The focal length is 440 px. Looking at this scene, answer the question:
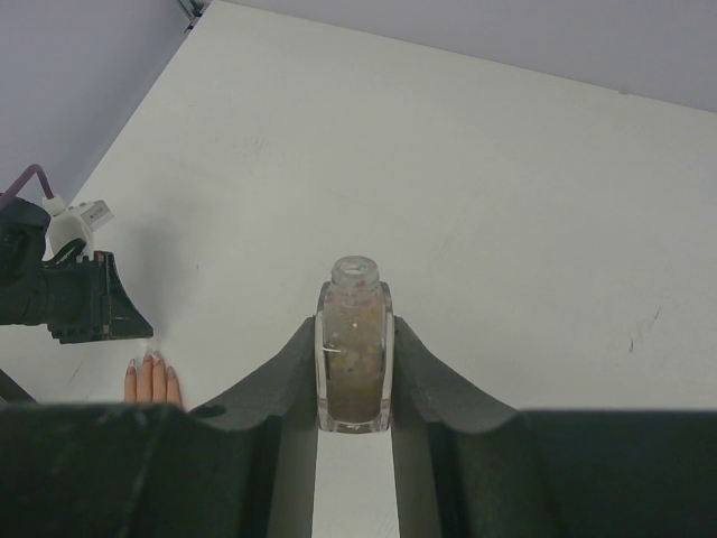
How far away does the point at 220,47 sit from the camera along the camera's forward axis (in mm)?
732

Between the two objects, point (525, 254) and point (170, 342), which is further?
point (170, 342)

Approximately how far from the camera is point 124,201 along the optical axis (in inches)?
26.70

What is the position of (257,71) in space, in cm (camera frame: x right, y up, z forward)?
(-16.3, 32.3, 69.0)

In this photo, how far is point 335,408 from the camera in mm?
117

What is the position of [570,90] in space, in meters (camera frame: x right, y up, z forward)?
(0.261, 0.228, 0.536)

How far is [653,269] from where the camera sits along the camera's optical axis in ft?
1.486

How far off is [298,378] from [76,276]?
46.9cm

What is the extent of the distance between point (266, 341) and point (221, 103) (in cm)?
39.7

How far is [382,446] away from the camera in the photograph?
1.533 ft

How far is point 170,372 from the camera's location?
55.1 centimetres

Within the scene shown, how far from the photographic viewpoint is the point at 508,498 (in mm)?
35

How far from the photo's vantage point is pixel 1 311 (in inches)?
15.63

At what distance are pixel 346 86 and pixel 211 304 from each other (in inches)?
14.28

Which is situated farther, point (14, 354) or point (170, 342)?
point (14, 354)

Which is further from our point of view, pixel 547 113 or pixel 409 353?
pixel 547 113

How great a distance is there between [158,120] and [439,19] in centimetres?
46.8

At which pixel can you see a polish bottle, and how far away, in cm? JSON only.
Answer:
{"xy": [354, 376], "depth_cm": 11.4}
